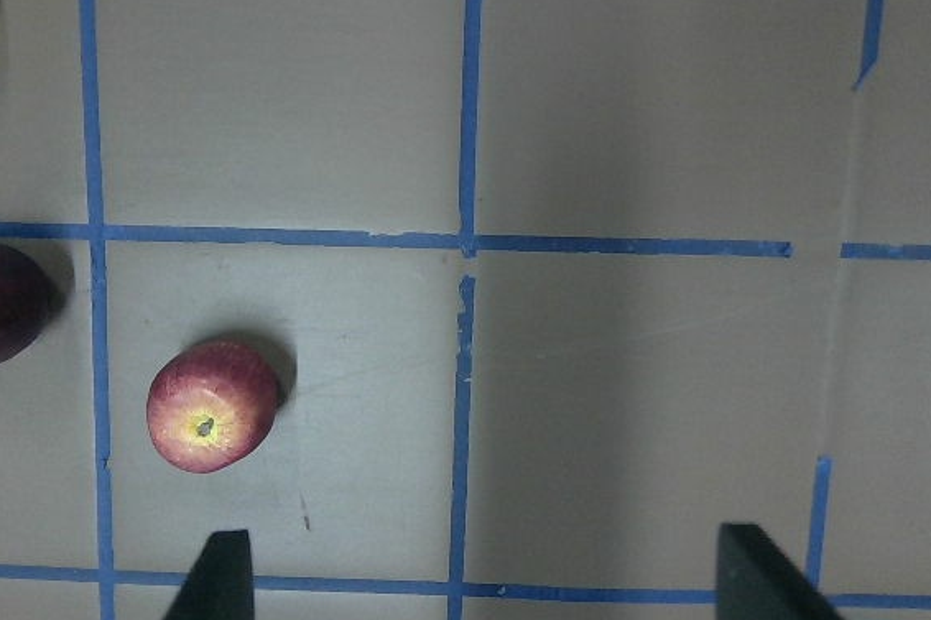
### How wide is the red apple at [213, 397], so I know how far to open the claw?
8.0 cm

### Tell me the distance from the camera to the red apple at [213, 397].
44.5 cm

